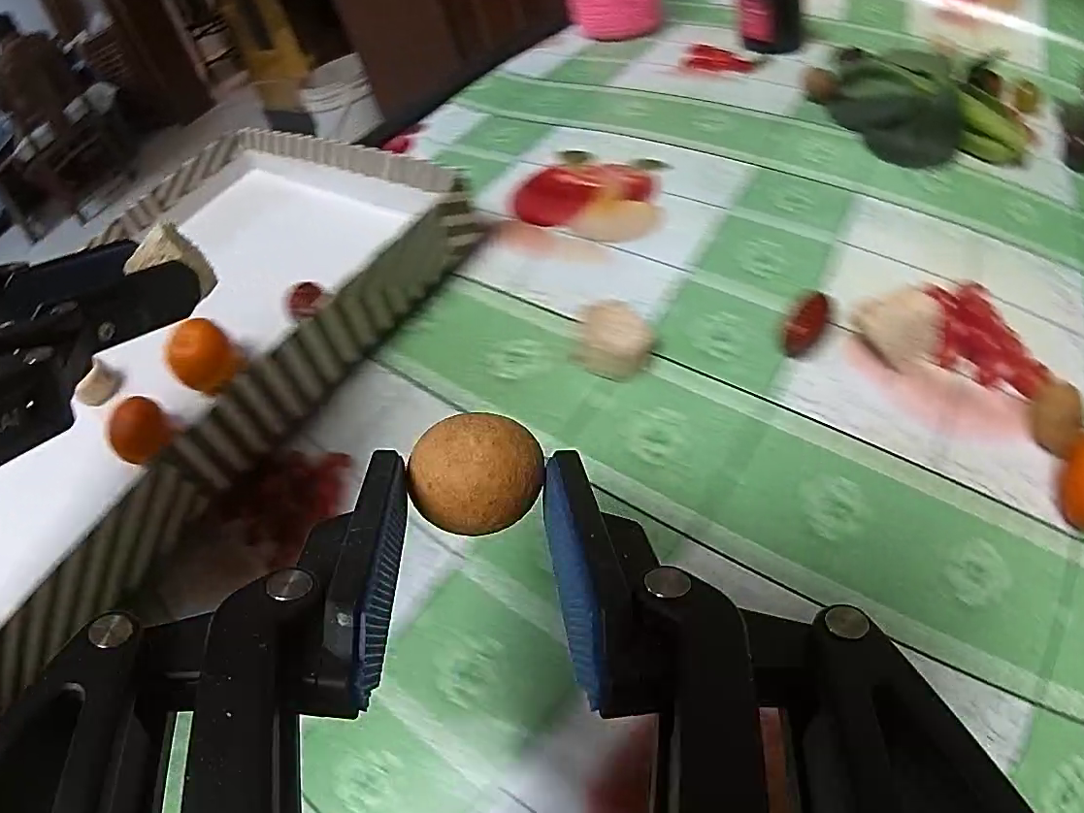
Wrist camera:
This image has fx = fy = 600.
the tan ball how wide
[cm]
The tan ball: about 2.6 cm.

depth from camera for the tan ball
[cm]
11.0 cm, roughly.

Camera distance of the brown round fruit near x=138, y=428, in cm?
It's about 23.2 cm away.

